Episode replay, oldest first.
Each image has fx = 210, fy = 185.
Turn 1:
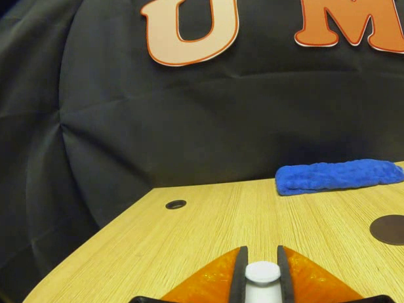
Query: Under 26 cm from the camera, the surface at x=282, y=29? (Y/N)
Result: N
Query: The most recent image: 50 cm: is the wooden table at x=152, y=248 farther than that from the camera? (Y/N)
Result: N
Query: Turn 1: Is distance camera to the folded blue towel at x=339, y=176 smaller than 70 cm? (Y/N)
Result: Y
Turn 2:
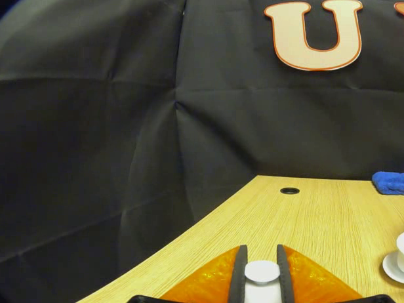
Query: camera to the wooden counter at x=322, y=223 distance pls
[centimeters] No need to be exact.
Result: 34 cm
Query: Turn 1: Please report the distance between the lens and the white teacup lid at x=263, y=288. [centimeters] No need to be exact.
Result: 9 cm
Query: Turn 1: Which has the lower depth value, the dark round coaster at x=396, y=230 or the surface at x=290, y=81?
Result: the dark round coaster at x=396, y=230
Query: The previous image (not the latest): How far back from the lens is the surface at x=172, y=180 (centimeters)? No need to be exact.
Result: 67 cm
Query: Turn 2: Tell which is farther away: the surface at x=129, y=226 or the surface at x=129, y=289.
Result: the surface at x=129, y=226
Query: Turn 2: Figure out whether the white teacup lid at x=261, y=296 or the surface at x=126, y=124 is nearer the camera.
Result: the white teacup lid at x=261, y=296
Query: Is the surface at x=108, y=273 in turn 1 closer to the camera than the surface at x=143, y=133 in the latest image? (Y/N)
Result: Y
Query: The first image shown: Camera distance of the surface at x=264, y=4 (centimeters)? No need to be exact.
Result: 41 cm
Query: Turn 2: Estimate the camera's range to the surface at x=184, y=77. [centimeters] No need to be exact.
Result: 70 cm
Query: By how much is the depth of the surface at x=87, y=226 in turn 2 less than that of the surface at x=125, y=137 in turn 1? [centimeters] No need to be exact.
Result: 22 cm
